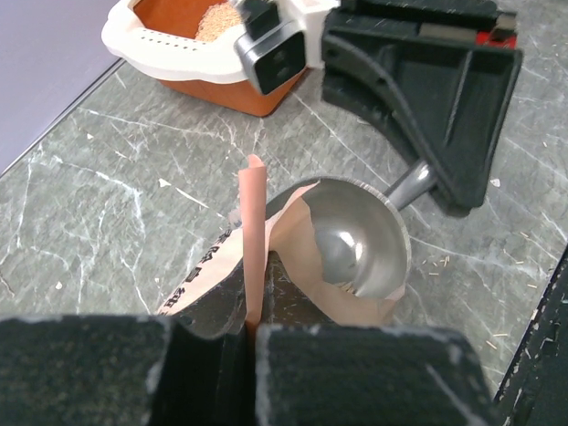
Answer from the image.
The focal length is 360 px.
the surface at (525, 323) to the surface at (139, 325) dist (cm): 34
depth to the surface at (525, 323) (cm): 29
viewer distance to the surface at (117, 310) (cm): 39
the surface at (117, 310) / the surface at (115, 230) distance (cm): 11
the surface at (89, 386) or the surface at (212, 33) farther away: surface at (212, 33)
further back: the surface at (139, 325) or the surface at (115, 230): surface at (115, 230)
